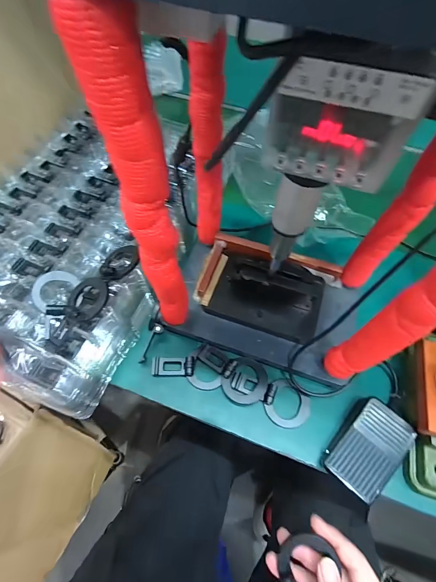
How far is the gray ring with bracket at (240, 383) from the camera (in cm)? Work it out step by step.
Endpoints: (244, 357), (244, 406)
Actual size ~ 6.1 cm
Apparent size = 406 - 357 = 49 px
Focal length ~ 300 px
Depth = focal length * actual size / apparent size = 300 * 6.1 / 49 = 37.3 cm
